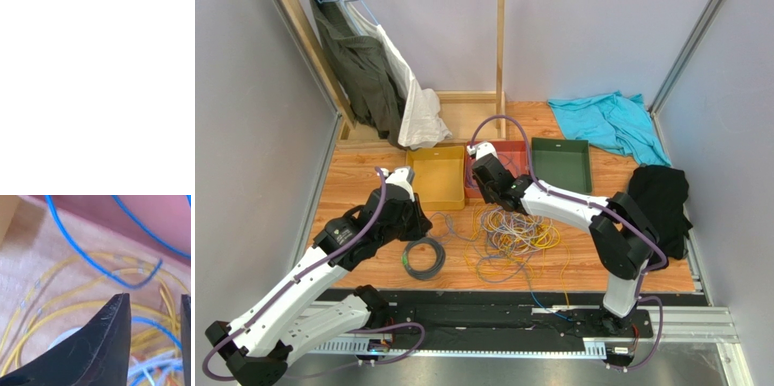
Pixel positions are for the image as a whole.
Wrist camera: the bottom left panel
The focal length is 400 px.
Point (159, 216) sits 22.1 cm from the camera.
The estimated depth of point (172, 296) from the camera is 22.7 cm.
From where the picture was taken, point (23, 377) is about 7.7 cm away.
From the lens, point (38, 271) is about 23.0 cm away.
The estimated depth of point (35, 239) from the camera is 22.7 cm.
The distance from point (133, 271) to point (38, 271) is 5.3 cm.
The z-distance from the camera to point (142, 321) is 22.8 cm.
